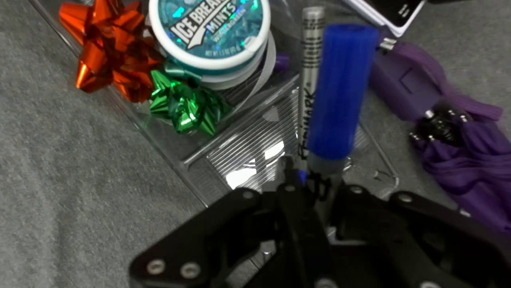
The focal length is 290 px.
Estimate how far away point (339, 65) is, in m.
0.109
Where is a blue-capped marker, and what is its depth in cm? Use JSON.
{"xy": [341, 92], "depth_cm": 11.3}
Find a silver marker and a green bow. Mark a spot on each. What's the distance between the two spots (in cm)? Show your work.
Silver marker: pixel (310, 60), depth ≈ 19.0 cm
Green bow: pixel (187, 104), depth ≈ 20.0 cm
Offset across the image ≈ 8.6 cm
Depth offset = 20.0 − 19.0 = 1.0 cm
Distance = √(offset across the image² + depth offset²) = √(8.6² + 1.0²) = 8.7 cm
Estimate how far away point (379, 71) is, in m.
0.233
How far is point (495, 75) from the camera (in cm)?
27.8
